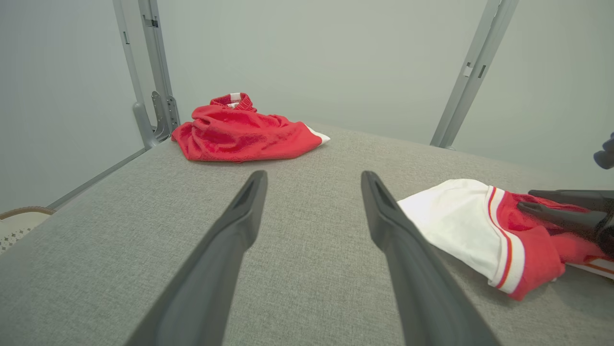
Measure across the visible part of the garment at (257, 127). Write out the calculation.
Physical span ≈ 20.5 cm
Opposite edges: (178, 127), (308, 127)
Apparent span = 308 − 178 = 130 px
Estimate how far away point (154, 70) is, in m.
0.730
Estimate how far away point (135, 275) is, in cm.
19.1
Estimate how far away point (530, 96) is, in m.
0.543
